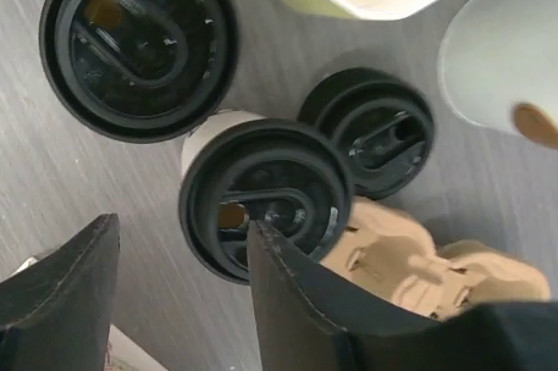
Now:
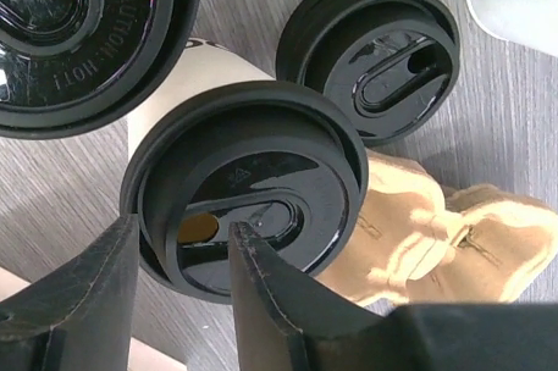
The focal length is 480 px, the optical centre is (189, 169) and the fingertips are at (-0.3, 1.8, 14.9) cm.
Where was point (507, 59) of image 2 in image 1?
[485, 143]
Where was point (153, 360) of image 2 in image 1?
out of view
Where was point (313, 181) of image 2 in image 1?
[310, 184]
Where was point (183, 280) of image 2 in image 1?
[222, 254]
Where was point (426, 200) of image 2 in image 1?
[419, 245]
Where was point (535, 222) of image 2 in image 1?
[522, 277]
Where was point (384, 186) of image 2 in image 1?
[381, 228]
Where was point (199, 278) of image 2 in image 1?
[229, 255]
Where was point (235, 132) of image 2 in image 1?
[258, 145]
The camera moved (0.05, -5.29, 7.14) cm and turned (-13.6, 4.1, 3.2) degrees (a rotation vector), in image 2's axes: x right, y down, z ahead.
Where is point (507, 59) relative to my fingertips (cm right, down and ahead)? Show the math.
Same point in image 1: (485, 143)
Lens distortion: small
Without the rotation = (485, 143) rotated by (13.6, -4.1, -3.2) degrees = (446, 13)
Shift in x = 446 - 507 = -61 px
Pixels from centre = 446 - 189 = 257 px
Depth = (focal length · move right - pixels from centre · move ahead) / shift = (480 · 0.05 - 257 · 7.14) / (-61) = (24 - 1834.98) / (-61) = -1810.98 / (-61) = 29.7 cm
Right of the camera ≈ 19.9 cm
Down from the camera ≈ -6.9 cm
Offset = (right, down, depth) - fingertips = (19.9, -6.9, 29.7) - (-0.3, 1.8, 14.9) = (20.2, -8.7, 14.8) cm
Between the fingers? no
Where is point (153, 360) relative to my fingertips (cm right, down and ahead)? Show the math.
Same point in image 1: out of view, so can't triangulate
Depth by eye ≈ 35.4 cm
Right of the camera = (x - centre x) · depth / focal length = (153 - 189) · 35.4 / 480 = -2.7 cm
Down from the camera = (y - centre y) · depth / focal length = (360 - 169) · 35.4 / 480 = 14.1 cm
Offset = (right, down, depth) - fingertips = (-2.7, 14.1, 35.4) - (-0.3, 1.8, 14.9) = (-2.4, 12.3, 20.5) cm
Between the fingers? no
